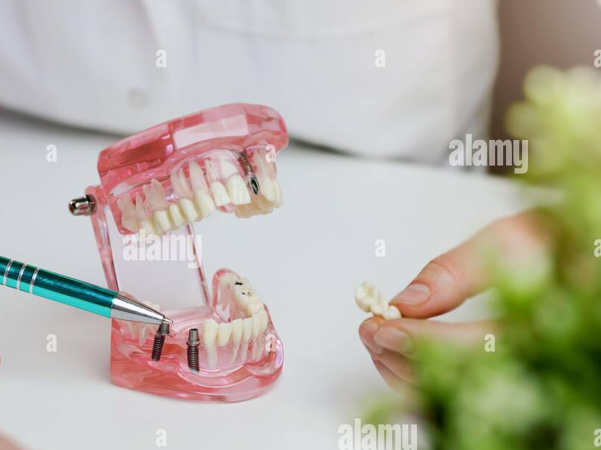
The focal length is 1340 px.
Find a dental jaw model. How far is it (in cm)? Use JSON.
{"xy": [164, 221], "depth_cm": 48.5}
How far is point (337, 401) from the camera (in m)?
0.483
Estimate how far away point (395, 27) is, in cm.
65.6
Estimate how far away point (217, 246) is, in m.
0.596
